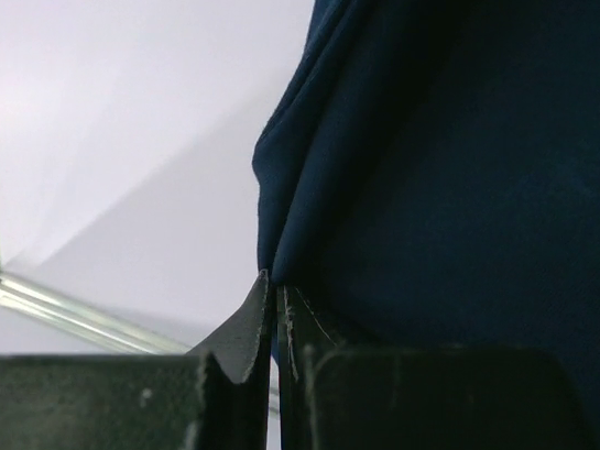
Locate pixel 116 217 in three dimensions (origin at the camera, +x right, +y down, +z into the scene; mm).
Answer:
(-200, -8, 462)

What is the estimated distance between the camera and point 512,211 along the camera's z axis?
150 millimetres

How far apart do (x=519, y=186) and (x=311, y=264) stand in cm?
7.5

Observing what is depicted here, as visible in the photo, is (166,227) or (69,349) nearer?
(166,227)

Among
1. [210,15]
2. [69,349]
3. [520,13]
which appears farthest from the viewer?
[69,349]

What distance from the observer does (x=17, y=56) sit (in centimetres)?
38.9

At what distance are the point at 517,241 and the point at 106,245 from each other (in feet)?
1.48

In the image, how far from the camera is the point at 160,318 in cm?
52.6

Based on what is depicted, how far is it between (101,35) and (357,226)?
0.32 meters

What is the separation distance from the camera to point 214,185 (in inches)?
16.21

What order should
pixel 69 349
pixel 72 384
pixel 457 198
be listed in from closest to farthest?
pixel 72 384 < pixel 457 198 < pixel 69 349

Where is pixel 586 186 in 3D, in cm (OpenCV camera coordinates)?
(9.4, -1.3, 14.3)

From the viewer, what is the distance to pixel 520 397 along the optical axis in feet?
0.10

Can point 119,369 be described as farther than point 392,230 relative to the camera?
No

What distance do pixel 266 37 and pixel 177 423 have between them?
0.34 m

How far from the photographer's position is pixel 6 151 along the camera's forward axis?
450mm

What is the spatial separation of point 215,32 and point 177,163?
0.417 feet

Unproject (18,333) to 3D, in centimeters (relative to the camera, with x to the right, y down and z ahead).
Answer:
(-35.5, 13.7, 52.8)

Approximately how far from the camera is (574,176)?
143 mm

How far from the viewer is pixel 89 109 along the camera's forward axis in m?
0.40

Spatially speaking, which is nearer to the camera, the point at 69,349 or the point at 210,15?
the point at 210,15

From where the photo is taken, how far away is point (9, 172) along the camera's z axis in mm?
464

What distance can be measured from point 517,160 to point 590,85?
2.9 cm
